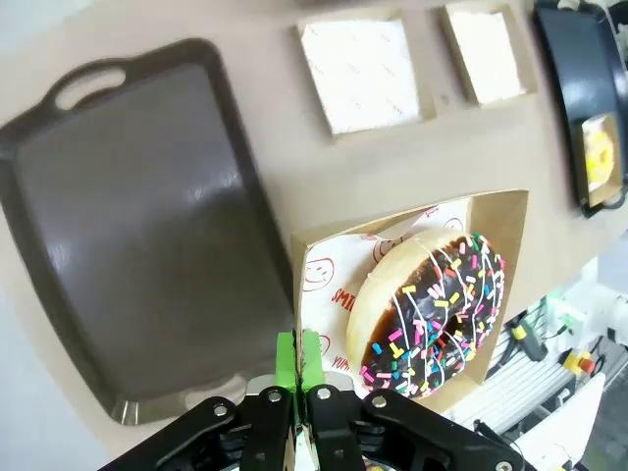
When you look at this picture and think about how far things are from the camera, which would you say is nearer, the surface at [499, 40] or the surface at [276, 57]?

The surface at [276, 57].

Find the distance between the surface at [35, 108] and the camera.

About 27.7 centimetres.

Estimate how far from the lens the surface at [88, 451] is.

About 38.1 centimetres.

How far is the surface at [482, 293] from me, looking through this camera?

About 16.4 centimetres.

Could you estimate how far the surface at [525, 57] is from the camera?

About 41.7 centimetres.

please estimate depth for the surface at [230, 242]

About 37.4 centimetres.

